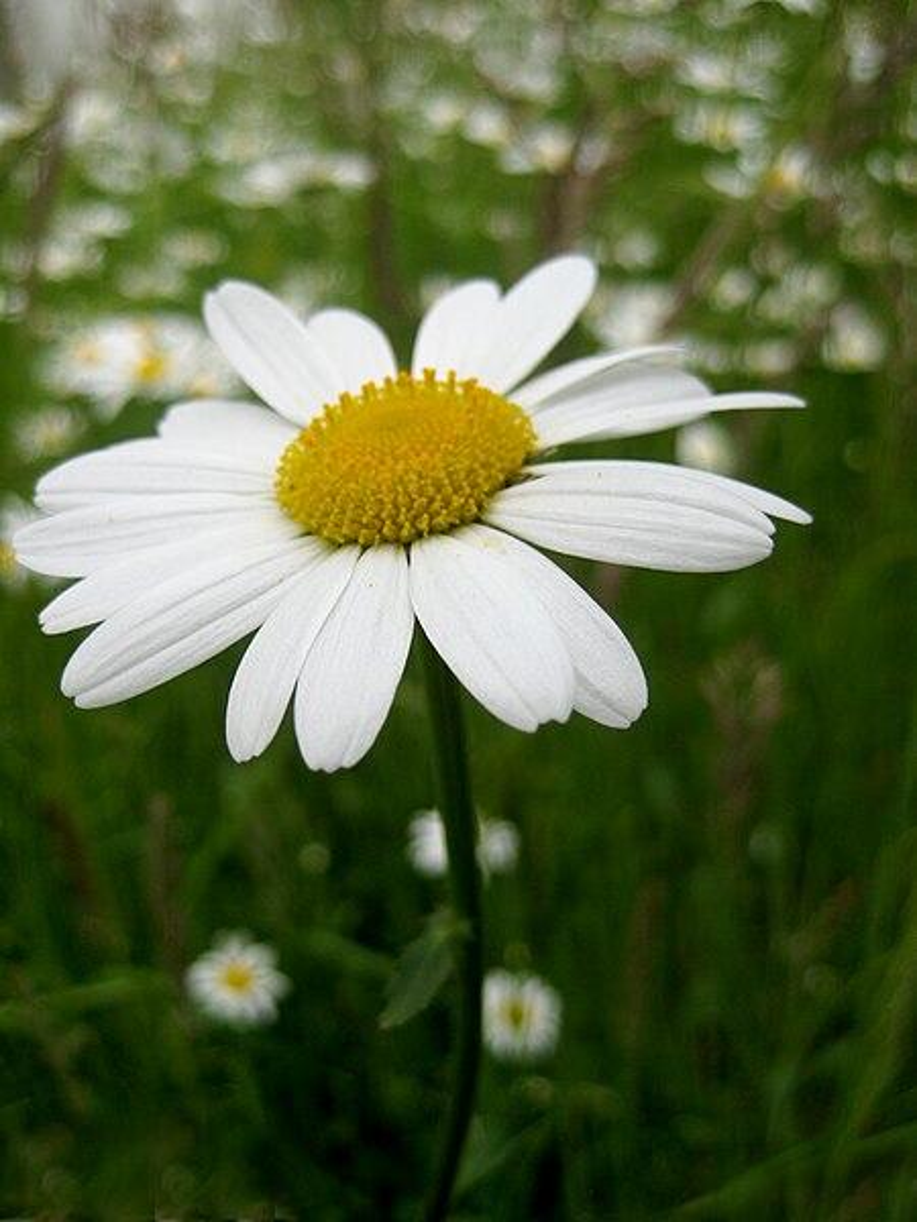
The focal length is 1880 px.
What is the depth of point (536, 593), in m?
0.109
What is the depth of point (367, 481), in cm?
11.9
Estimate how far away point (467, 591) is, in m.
0.109
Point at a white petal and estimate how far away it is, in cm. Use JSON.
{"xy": [663, 485], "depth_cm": 11.2}
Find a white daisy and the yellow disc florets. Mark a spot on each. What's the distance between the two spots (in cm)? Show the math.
White daisy: at (390, 518), depth ~ 11.8 cm
Yellow disc florets: at (402, 459), depth ~ 11.9 cm
Offset across the image ~ 0.4 cm
Depth offset = 11.9 - 11.8 = 0.1 cm
Distance = sqrt(offset across the image**2 + depth offset**2) = sqrt(0.4**2 + 0.1**2) = 0.4 cm
